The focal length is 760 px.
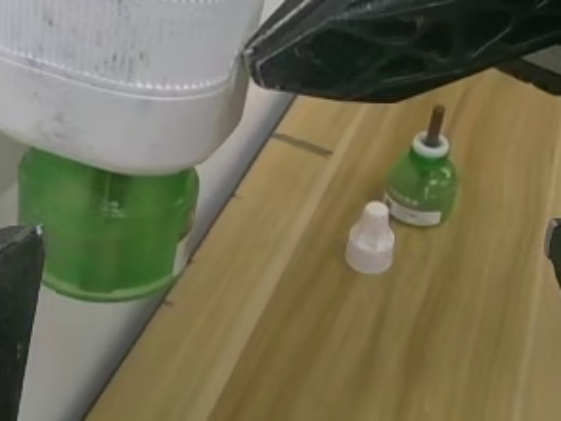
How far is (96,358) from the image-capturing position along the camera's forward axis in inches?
15.27

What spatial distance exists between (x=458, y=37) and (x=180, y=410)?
276mm

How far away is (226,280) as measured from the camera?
43.8 centimetres

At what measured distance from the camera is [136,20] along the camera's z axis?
121 mm

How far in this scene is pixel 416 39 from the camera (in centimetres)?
13.5

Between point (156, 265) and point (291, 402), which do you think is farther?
point (291, 402)

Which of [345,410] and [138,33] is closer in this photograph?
[138,33]

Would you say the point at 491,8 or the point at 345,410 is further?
the point at 345,410

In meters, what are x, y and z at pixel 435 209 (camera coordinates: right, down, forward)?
(0.095, -0.001, 0.477)

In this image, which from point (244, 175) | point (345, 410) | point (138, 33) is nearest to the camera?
point (138, 33)

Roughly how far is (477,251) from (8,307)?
0.411 meters

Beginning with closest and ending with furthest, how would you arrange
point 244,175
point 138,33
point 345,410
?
point 138,33 → point 345,410 → point 244,175

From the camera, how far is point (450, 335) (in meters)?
0.419

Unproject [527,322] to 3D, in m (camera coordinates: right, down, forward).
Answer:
(0.137, 0.062, 0.432)

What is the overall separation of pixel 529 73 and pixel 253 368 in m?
0.264

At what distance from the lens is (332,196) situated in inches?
19.51

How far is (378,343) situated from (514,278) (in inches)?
3.98

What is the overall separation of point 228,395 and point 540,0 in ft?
0.905

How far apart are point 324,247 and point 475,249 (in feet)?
0.304

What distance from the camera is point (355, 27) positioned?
0.130 m

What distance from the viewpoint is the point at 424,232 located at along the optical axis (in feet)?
1.567

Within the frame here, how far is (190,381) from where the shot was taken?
384 mm

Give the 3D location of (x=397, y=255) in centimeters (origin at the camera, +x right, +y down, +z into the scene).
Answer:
(6.9, 2.6, 46.1)
